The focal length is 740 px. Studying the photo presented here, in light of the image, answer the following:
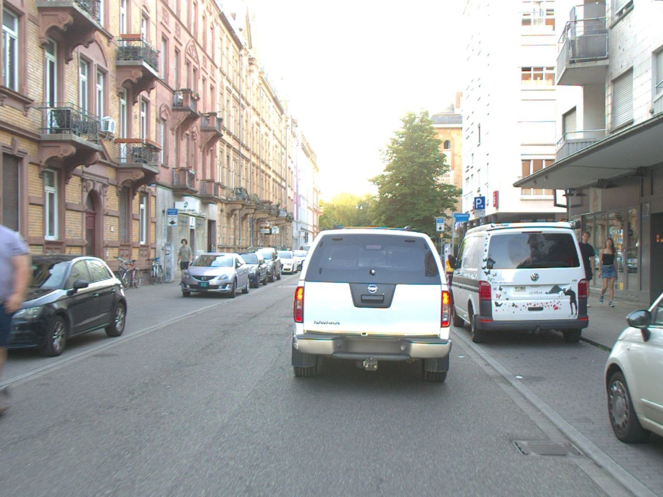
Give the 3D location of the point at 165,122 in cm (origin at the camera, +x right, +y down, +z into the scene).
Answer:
(-771, -560, 3459)

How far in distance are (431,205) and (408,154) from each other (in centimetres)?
438

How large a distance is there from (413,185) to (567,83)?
123ft

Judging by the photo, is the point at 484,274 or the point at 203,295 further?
the point at 203,295

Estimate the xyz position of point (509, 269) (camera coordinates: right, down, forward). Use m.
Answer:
(2.94, 0.33, 12.32)

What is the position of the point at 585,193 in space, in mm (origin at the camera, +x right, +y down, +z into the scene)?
(8683, -1796, 25492)

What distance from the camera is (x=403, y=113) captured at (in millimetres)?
61976

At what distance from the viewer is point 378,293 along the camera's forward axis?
786 cm

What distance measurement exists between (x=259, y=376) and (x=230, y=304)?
1242cm

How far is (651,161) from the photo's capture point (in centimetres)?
1843

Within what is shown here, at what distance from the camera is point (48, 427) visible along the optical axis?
658 centimetres

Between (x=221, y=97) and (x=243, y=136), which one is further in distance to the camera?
(x=243, y=136)

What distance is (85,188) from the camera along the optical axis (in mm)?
24272

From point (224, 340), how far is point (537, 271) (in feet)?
17.5

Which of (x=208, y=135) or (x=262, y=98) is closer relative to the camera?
(x=208, y=135)

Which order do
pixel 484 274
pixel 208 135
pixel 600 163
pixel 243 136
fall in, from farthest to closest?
pixel 243 136 > pixel 208 135 > pixel 600 163 > pixel 484 274

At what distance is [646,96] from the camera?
18082 mm

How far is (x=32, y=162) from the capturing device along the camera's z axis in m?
20.4

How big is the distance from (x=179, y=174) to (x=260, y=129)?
94.3ft

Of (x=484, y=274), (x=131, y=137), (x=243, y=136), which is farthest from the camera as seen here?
(x=243, y=136)

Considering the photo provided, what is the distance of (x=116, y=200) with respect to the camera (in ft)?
89.6

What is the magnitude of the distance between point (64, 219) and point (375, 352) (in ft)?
56.5

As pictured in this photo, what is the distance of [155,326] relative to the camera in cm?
1492
